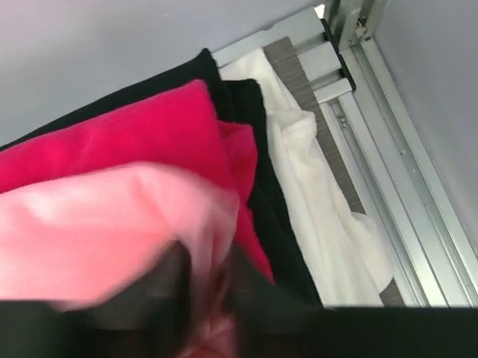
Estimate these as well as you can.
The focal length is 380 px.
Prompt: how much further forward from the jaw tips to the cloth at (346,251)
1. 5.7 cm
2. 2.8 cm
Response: 2.

